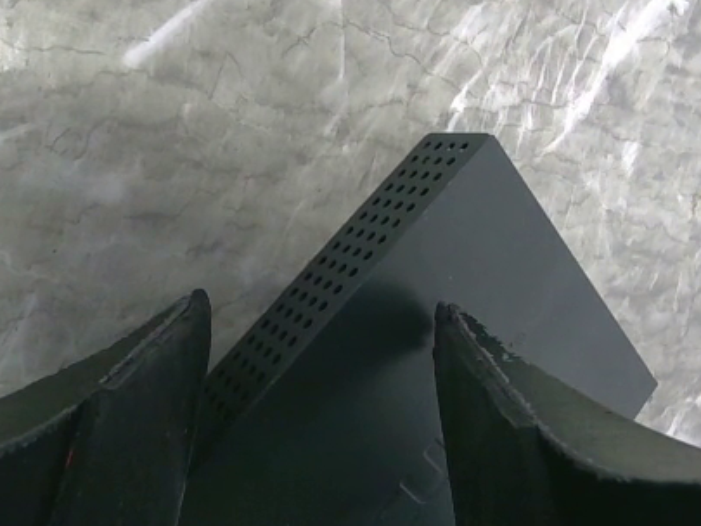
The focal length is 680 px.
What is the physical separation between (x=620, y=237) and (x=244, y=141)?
0.131m

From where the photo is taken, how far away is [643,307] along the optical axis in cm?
23.0

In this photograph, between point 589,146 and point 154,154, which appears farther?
point 589,146

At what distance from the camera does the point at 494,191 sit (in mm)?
160

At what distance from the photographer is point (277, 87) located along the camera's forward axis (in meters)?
0.154

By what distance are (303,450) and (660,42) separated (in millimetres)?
171

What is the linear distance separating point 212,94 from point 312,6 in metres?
0.032

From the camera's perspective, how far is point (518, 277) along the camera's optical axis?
0.166 m

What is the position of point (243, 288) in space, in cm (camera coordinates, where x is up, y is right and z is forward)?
(-0.6, -2.5, 15.9)

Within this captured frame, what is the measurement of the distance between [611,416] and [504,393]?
14 mm

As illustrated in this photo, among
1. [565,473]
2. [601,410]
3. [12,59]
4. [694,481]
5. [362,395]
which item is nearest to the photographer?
[694,481]

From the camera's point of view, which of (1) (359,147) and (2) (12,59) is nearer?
(2) (12,59)

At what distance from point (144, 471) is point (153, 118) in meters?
0.073

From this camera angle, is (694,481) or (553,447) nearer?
(694,481)

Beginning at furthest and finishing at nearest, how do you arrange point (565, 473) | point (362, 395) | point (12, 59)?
point (362, 395)
point (12, 59)
point (565, 473)

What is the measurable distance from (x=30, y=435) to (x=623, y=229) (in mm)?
193

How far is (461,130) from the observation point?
181 mm

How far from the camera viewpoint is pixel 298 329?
148 millimetres

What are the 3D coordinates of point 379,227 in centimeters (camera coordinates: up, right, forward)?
(0.8, 0.7, 15.8)

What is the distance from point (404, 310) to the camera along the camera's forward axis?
153 millimetres

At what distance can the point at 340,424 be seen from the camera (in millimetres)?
148

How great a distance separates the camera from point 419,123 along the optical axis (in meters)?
0.175

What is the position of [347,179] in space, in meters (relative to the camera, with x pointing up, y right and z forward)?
(0.021, -0.001, 0.167)
